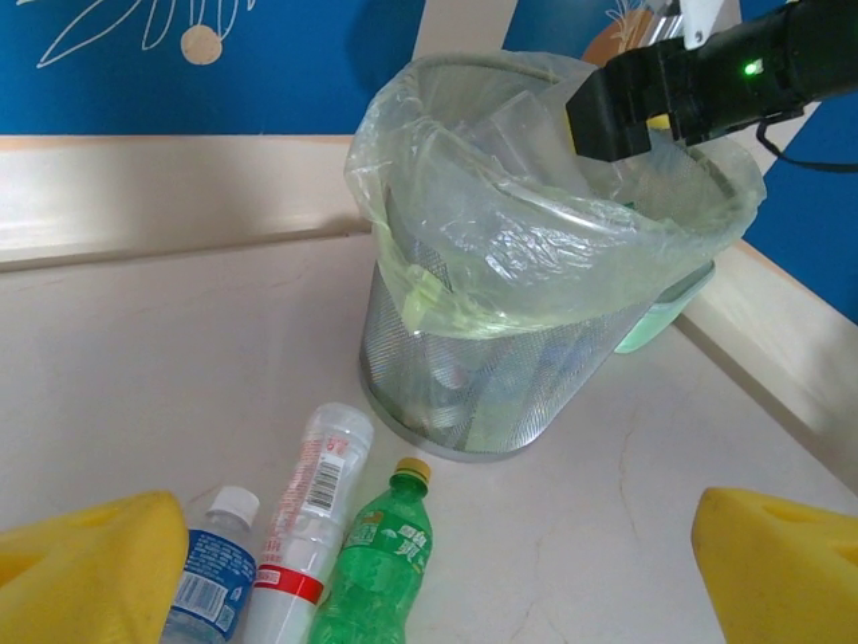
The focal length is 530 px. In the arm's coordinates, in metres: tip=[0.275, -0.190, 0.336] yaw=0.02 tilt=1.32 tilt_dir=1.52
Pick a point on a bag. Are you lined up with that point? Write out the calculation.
Bag: at (536, 255)
Spot straight below the gripper: below the picture
Gap right in the picture ≈ 0.076 m
Gap up in the picture ≈ 0.202 m
Picture right, in the arm's axes = (cos(yaw), sin(yaw)) = (cos(0.02), sin(0.02)) = (1.000, 0.020)
Picture up, in the arm's axes = (-sin(yaw), cos(yaw)) = (-0.020, 1.000)
Move = gap right · picture right + gap up · picture up = 0.076 · (1.000, 0.020) + 0.202 · (-0.020, 1.000) = (0.072, 0.204) m
Target = tip + move = (0.275, -0.190) + (0.072, 0.204) = (0.347, 0.014) m
Length of the move = √(0.072² + 0.204²) = 0.216 m
Lined up (within 0.02 m)? 0.216 ≥ 0.02, so no
